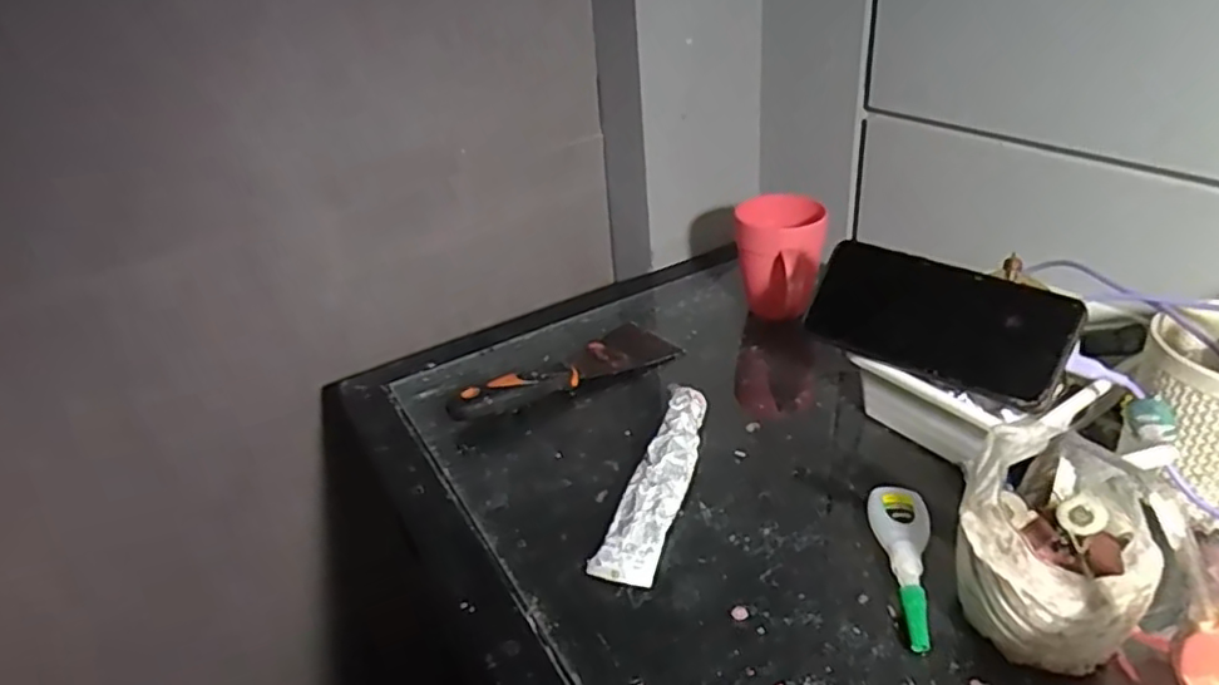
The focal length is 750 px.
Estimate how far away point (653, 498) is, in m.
0.496
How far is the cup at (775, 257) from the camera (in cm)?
67.5
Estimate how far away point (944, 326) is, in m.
0.500
